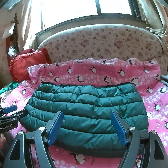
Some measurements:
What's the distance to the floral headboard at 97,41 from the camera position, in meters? 0.468
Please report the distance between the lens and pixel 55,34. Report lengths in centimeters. 60.2
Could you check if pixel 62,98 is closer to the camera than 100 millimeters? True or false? False.
